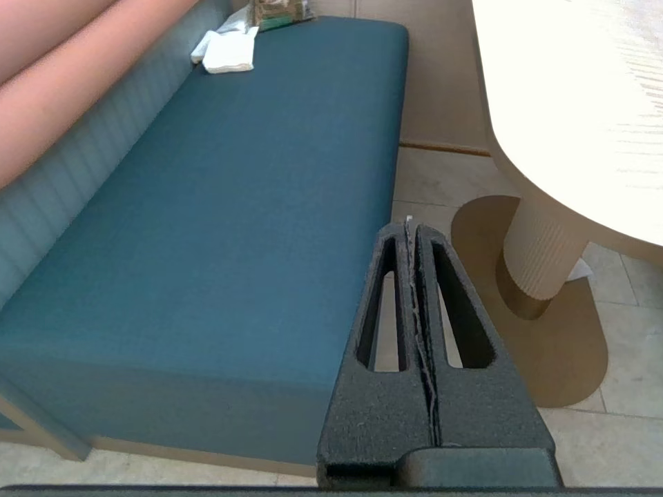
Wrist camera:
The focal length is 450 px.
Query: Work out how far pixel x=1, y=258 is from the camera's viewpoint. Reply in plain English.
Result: In this image, the depth of pixel x=1, y=258 is roughly 61.3 cm.
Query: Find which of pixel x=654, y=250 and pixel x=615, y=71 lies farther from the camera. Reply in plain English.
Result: Of the two, pixel x=654, y=250 and pixel x=615, y=71, the farther is pixel x=615, y=71.
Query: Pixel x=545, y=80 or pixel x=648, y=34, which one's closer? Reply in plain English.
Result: Of the two, pixel x=648, y=34 and pixel x=545, y=80, the one nearest the camera is pixel x=545, y=80.
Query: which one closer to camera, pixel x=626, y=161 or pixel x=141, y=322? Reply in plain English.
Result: Of pixel x=626, y=161 and pixel x=141, y=322, the one in front from the camera's view is pixel x=626, y=161.
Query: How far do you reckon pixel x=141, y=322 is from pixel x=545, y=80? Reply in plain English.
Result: Taking depth into account, pixel x=141, y=322 and pixel x=545, y=80 are 55.6 cm apart.
